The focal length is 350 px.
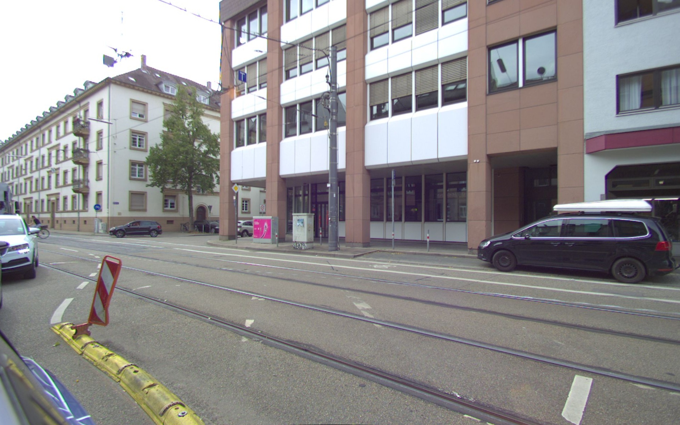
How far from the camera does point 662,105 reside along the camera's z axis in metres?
10.4

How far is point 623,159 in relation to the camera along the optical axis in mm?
10848

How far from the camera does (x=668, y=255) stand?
8.32m

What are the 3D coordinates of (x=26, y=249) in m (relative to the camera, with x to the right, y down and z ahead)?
(-7.63, 0.93, 8.74)

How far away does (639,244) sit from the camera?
28.4 ft

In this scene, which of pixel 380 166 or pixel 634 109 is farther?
pixel 380 166

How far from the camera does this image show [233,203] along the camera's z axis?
23811mm

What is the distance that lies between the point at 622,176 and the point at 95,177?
44.3 metres

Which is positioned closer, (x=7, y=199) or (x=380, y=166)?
(x=380, y=166)

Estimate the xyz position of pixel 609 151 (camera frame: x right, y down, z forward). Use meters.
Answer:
(8.62, -1.83, 11.07)

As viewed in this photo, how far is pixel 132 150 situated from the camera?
122 feet

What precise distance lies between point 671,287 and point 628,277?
84 cm

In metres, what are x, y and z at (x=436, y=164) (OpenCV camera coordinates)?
(4.40, -1.99, 15.32)

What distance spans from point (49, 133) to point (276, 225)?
4932 cm

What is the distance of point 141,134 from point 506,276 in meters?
39.4

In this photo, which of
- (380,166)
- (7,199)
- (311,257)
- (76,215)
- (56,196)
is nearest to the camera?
(311,257)

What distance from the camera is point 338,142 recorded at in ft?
58.7

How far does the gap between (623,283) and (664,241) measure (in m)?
1.33

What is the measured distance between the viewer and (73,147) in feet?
142

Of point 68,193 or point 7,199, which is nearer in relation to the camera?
point 7,199

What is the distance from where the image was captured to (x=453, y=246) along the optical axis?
17229mm

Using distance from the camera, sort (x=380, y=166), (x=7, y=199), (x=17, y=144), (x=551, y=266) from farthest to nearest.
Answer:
1. (x=17, y=144)
2. (x=7, y=199)
3. (x=380, y=166)
4. (x=551, y=266)

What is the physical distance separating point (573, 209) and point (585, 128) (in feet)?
11.4
